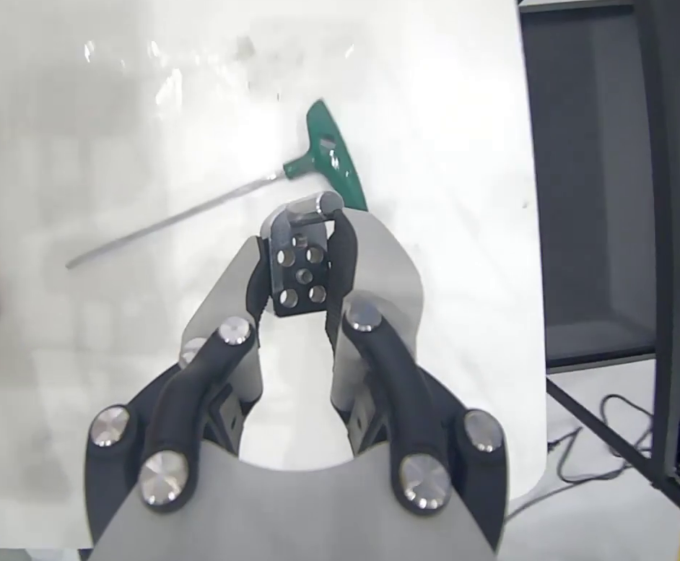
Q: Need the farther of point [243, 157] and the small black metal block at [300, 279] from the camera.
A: point [243, 157]
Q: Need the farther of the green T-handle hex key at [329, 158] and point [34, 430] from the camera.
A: point [34, 430]
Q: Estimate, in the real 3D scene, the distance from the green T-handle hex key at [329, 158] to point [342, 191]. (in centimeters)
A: about 2 centimeters
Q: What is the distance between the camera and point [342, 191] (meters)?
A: about 0.19 meters
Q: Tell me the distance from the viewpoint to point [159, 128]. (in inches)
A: about 7 inches
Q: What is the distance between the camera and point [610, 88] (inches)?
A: about 26 inches
